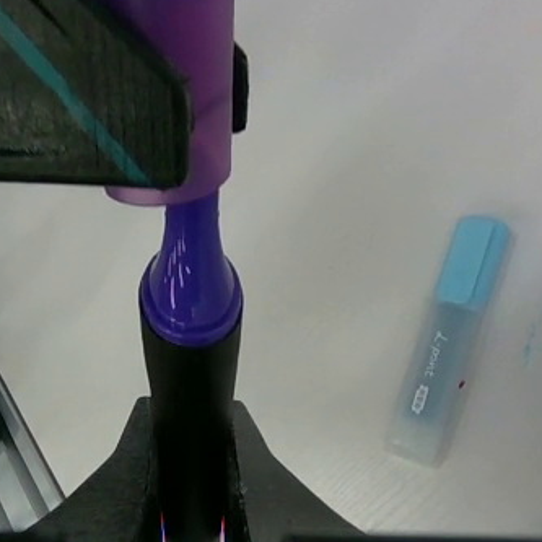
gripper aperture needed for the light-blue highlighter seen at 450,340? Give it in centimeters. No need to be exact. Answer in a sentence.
The light-blue highlighter seen at 450,340 has a width of 2 centimeters.
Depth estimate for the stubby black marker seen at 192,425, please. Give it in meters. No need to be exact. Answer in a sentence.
Measured from the camera, the stubby black marker seen at 192,425 is 0.11 meters away.
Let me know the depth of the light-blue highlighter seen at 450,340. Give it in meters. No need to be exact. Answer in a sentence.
The z-distance from the camera to the light-blue highlighter seen at 450,340 is 0.28 meters.
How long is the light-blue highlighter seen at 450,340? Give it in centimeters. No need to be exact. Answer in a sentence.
The span of the light-blue highlighter seen at 450,340 along its longest direction is 12 centimeters.
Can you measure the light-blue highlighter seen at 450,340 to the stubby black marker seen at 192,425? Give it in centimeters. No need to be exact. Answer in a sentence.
Going straight from the light-blue highlighter seen at 450,340 to the stubby black marker seen at 192,425 covers 21 centimeters.
